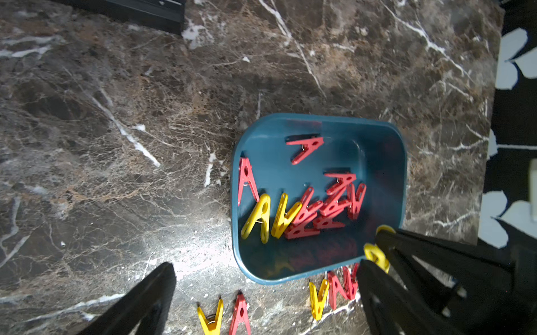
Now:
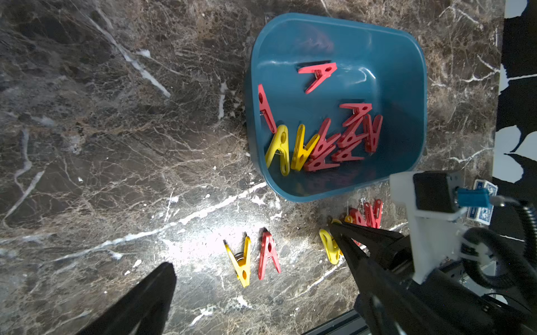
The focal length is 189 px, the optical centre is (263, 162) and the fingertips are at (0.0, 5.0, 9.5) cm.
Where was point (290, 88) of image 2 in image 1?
[277, 158]
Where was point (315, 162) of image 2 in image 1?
[295, 230]
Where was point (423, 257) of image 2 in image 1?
out of view
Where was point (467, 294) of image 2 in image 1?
out of view
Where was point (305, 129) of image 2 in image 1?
[287, 197]
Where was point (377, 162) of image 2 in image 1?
[357, 234]
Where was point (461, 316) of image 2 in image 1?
out of view
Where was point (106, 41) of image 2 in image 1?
[105, 117]
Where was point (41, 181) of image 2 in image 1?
[25, 245]
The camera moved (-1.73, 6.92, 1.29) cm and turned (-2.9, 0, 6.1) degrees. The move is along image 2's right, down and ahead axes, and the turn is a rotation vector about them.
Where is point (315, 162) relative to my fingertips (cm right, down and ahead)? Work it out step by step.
In image 1: (295, 230)
Lens distortion: small, but non-square pixels can throw off triangulation
Depth by eye: about 25.1 cm
Right of the camera = (x - centre x) * depth / focal length = (315 - 263) * 25.1 / 189 = 6.9 cm
Down from the camera = (y - centre y) * depth / focal length = (162 - 162) * 25.1 / 189 = 0.0 cm
Offset = (right, down, depth) - fingertips = (6.9, 0.0, 25.1) - (0.0, 5.0, 9.5) = (6.9, -5.0, 15.6) cm
Would closing now pinch that exact spot? no
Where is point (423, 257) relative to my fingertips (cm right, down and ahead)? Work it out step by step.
In image 1: out of view, so can't triangulate
Depth by eye: about 16.5 cm
Right of the camera: about 14.1 cm
Down from the camera: about 7.8 cm
Offset = (right, down, depth) - fingertips = (14.1, 7.8, 16.5) - (0.0, 5.0, 9.5) = (14.1, 2.8, 7.0) cm
Would closing now pinch that exact spot? no
